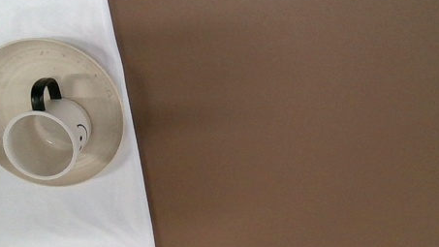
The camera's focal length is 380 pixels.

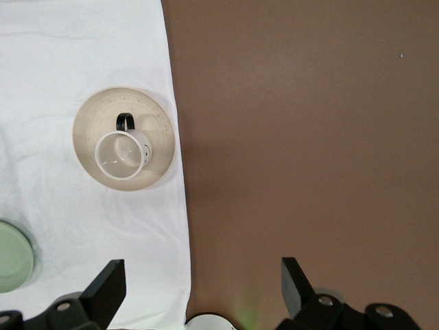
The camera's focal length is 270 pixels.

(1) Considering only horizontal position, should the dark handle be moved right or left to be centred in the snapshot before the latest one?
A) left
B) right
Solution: B
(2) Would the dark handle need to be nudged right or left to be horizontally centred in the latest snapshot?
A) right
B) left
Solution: A
